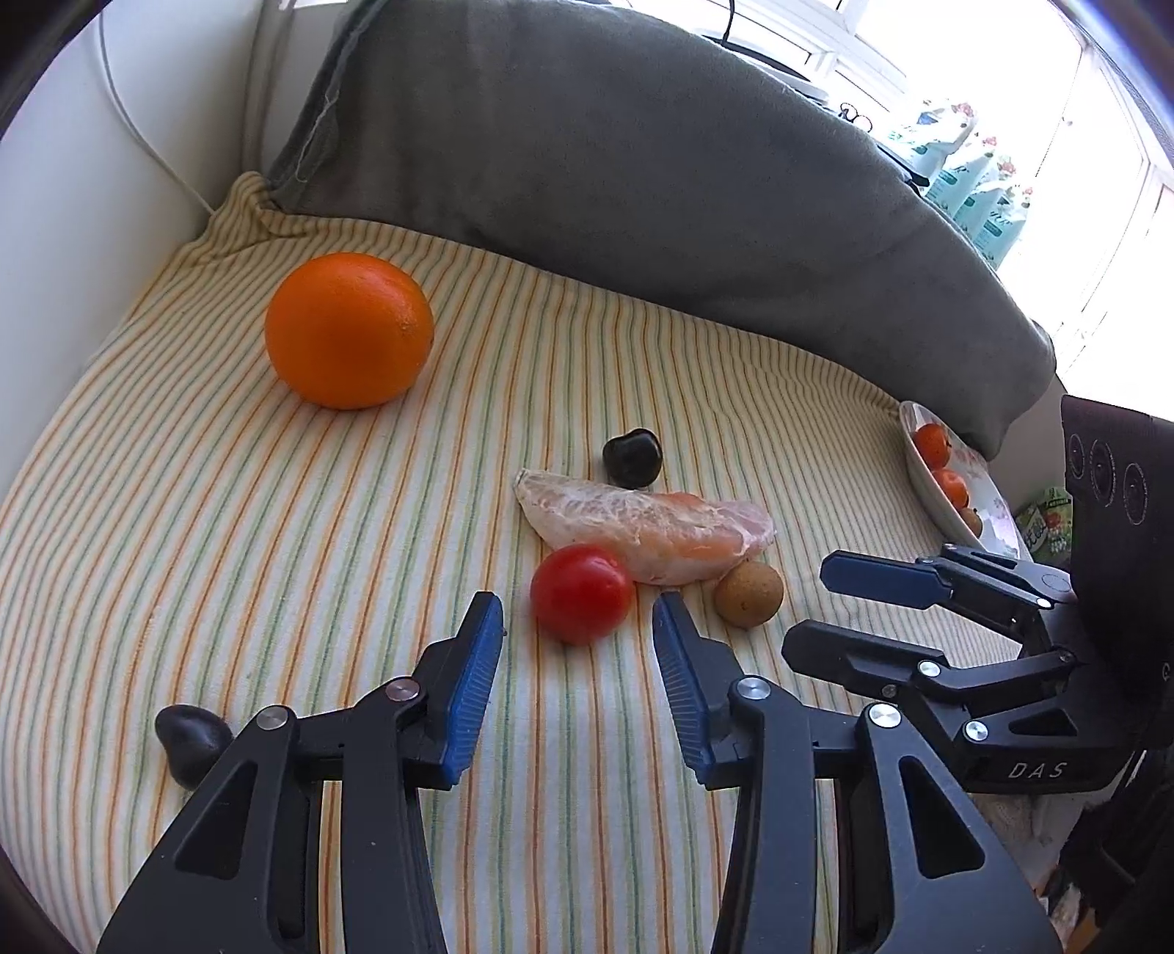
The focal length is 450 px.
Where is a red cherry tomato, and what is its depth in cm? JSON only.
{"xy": [581, 593], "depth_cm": 12.8}
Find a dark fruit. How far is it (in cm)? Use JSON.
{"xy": [633, 458], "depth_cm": 18.0}
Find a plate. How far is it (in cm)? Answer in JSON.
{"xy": [947, 506], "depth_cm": 23.5}
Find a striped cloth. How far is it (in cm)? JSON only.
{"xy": [219, 551], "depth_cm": 11.1}
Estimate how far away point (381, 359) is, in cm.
15.1
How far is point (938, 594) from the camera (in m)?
0.138
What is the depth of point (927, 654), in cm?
9.4
